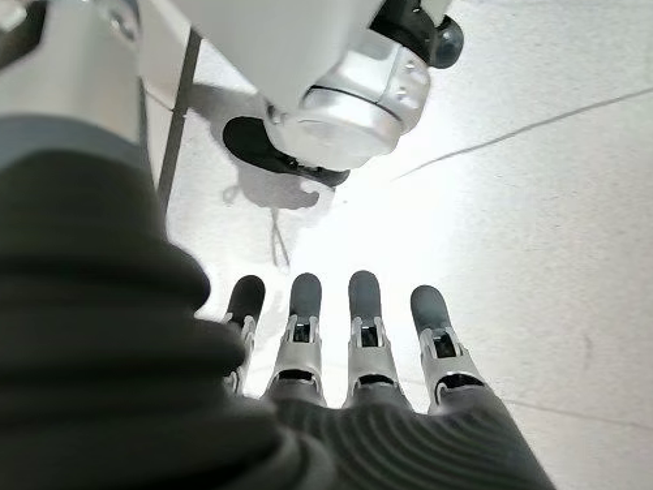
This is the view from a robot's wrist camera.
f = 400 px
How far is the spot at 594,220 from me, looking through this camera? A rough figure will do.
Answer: 63 centimeters
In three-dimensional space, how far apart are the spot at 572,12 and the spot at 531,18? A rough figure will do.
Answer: 7 centimeters
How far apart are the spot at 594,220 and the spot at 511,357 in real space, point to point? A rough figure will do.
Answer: 24 centimeters
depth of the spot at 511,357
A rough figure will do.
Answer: 63 centimeters
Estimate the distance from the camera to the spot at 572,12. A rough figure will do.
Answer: 62 centimeters
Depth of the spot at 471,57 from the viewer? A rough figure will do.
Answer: 61 centimeters
